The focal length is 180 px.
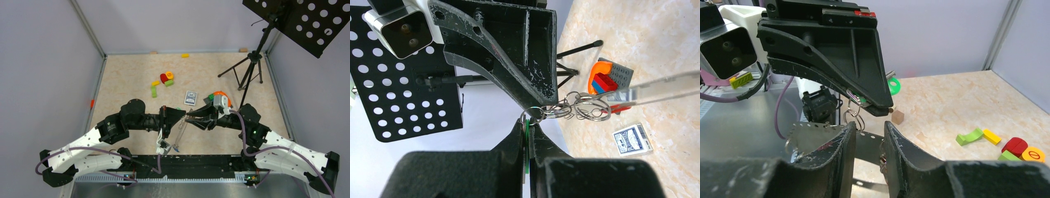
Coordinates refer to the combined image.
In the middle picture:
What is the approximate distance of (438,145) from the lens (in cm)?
77.4

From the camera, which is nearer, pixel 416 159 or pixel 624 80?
pixel 416 159

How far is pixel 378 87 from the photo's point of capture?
51.6cm

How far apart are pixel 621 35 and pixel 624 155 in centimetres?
31.9

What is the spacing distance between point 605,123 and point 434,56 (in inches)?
22.24

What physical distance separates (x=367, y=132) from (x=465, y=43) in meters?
0.878

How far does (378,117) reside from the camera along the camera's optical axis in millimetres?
544

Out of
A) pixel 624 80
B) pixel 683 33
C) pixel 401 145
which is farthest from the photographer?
pixel 401 145

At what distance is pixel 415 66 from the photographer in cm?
53.1

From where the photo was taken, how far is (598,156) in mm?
601

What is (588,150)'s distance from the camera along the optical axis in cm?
65.2

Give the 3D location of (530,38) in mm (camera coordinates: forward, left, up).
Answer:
(154, -2, 52)

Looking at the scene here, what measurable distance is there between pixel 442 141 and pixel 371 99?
1.108ft

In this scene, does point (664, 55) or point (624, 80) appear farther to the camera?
point (624, 80)

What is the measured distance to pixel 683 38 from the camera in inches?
12.83

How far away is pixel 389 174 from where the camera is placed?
679mm

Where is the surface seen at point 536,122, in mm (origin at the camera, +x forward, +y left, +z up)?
(141, -7, -18)
